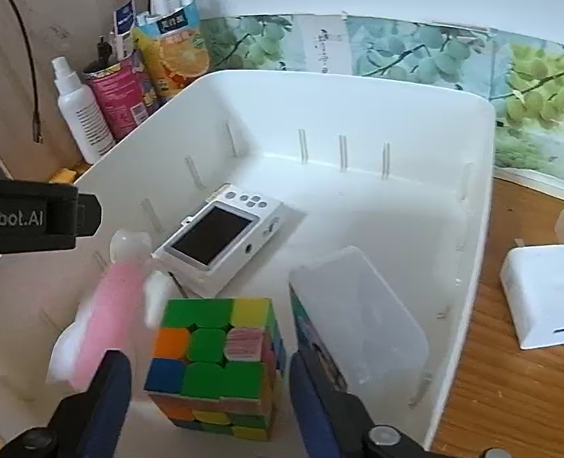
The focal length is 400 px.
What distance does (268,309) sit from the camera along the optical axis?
0.188 metres

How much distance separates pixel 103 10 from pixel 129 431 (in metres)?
0.465

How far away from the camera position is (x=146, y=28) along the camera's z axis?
15.66 inches

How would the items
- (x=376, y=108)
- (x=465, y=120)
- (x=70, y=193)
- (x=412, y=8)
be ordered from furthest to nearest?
(x=412, y=8)
(x=376, y=108)
(x=465, y=120)
(x=70, y=193)

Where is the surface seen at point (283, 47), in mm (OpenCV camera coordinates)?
(8, -218, 452)

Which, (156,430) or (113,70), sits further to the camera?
(113,70)

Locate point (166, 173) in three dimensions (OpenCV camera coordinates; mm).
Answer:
(-92, -46, 316)

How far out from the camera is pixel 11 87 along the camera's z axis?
0.342 metres

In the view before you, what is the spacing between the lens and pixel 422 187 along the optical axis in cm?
31.7

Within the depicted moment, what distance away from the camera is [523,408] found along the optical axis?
18.1 cm

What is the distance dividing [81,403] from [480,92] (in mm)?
426

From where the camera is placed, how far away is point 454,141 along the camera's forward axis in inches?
10.99

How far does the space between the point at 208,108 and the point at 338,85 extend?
119mm

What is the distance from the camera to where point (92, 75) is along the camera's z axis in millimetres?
390

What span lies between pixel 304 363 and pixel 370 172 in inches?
10.22

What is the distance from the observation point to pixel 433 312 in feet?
0.776

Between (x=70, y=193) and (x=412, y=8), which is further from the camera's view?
(x=412, y=8)

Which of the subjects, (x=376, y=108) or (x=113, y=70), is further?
(x=113, y=70)

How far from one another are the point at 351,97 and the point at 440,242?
127 millimetres

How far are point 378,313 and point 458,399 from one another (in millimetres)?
103

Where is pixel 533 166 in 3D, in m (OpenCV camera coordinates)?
(0.238, -0.061, 0.322)

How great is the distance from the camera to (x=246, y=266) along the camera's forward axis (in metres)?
0.283

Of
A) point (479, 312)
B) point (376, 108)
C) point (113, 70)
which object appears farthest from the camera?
point (113, 70)
